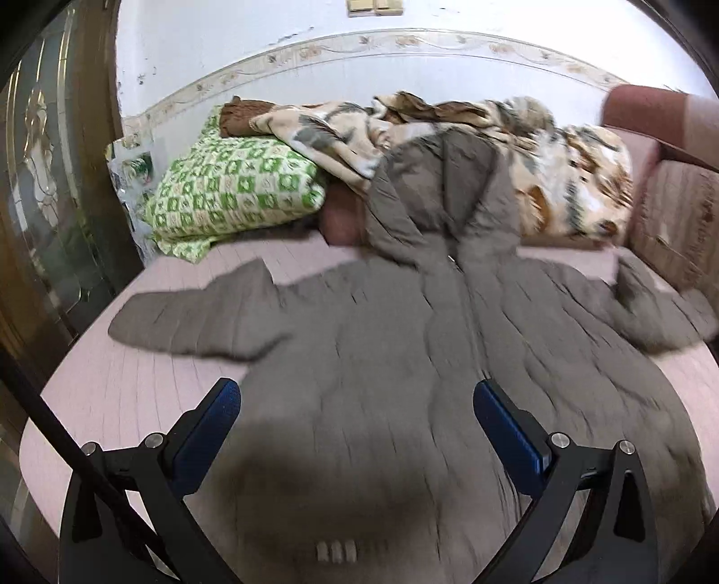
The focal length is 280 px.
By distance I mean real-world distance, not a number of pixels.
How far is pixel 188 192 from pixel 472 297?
640mm

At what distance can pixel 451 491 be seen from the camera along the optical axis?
5.96 inches

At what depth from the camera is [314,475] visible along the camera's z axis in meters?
0.173

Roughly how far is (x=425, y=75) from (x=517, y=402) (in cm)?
86.4

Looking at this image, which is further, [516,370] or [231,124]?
[231,124]

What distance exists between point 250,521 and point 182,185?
0.692 metres

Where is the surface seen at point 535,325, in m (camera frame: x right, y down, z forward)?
(0.221, 0.032, 0.293)

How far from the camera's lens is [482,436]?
0.622ft

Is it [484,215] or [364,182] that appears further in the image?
[364,182]

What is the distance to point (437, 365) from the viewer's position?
0.873 ft

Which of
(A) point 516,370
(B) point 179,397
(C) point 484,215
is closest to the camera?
(A) point 516,370

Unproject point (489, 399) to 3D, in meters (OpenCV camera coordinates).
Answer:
(0.050, 0.038, 0.093)

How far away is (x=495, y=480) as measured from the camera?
152 millimetres

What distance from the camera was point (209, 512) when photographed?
0.141 metres

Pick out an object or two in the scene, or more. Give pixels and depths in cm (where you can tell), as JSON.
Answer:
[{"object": "pink padded headboard", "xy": [636, 153]}, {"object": "pink bed", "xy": [134, 395], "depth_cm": 26.8}, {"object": "hood", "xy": [441, 192], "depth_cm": 47.1}]

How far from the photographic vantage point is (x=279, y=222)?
573 mm

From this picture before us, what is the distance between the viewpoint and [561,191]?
450 millimetres

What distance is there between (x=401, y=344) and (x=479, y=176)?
1.149 ft
